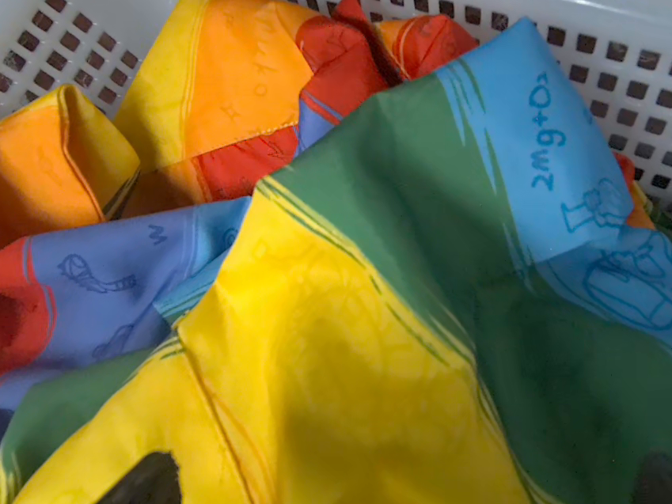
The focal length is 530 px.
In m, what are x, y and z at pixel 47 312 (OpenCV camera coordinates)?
(-0.103, 0.019, 0.214)

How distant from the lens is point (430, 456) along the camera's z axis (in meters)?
0.111

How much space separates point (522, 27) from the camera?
0.438 feet

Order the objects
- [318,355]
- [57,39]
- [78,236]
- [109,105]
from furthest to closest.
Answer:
[109,105] > [57,39] > [78,236] > [318,355]

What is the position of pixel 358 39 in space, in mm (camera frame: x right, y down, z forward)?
(8, -66, 169)

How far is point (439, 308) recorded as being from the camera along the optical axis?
0.114m

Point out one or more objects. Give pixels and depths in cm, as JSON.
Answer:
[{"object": "rainbow-striped jacket", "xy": [317, 351], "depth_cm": 12.1}]

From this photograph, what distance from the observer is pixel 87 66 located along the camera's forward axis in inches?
10.50

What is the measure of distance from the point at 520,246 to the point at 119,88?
225mm

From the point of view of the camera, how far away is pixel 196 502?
0.134m

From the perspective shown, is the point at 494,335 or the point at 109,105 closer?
the point at 494,335

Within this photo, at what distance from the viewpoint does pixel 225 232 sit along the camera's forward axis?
206 mm

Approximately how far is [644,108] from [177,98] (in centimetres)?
18.7

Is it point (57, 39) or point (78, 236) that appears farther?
point (57, 39)

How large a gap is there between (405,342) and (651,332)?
7.2 centimetres

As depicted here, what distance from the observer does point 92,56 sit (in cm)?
26.9

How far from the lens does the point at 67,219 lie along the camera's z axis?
0.222 m

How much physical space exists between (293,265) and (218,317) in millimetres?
25
